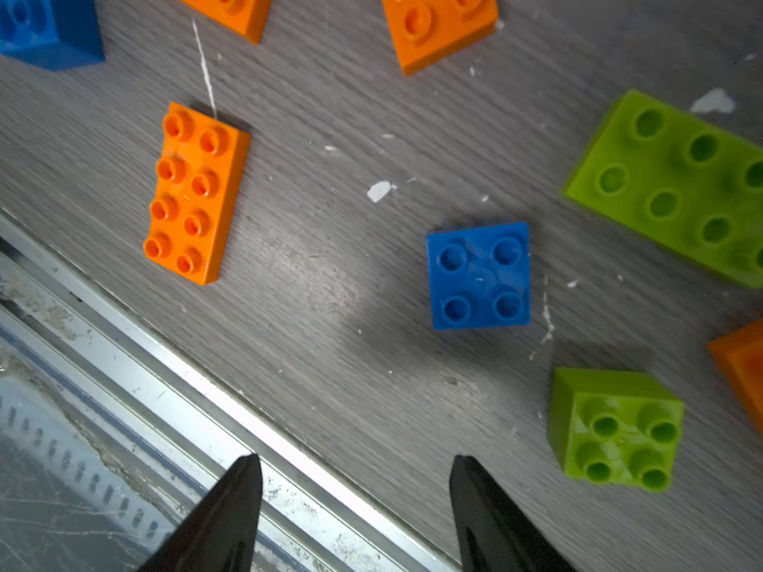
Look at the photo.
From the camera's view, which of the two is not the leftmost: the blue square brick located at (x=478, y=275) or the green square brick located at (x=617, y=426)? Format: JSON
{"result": "the green square brick"}
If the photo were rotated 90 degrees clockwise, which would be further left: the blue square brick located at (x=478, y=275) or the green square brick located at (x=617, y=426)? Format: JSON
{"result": "the green square brick"}
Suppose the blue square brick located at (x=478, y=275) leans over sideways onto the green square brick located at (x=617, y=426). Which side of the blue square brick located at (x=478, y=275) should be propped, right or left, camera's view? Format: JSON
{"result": "right"}
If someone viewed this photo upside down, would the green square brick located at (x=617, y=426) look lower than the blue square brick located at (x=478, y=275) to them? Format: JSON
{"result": "no"}
